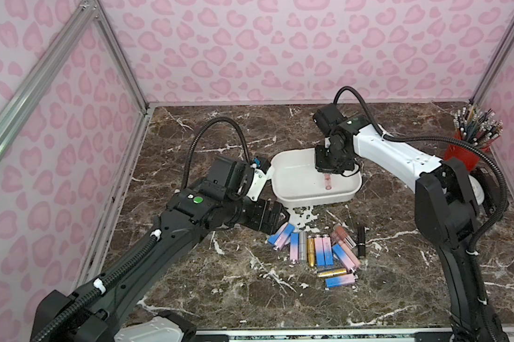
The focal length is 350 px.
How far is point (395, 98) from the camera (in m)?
1.272
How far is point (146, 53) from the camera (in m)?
1.124
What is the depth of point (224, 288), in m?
0.845
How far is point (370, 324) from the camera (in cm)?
79.2
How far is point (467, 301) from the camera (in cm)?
62.6
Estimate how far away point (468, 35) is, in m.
1.081
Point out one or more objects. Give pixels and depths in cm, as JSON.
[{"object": "gold lipstick lying flat", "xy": [336, 271], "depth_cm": 85.3}, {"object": "bundle of pencils", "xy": [480, 129], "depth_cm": 92.3}, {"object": "pink blue lipstick", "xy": [324, 255], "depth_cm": 87.6}, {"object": "pink blue lipstick bottom", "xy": [347, 279], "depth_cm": 84.0}, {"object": "gold glitter lipstick", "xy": [310, 239], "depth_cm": 90.9}]
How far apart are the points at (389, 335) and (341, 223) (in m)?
0.278
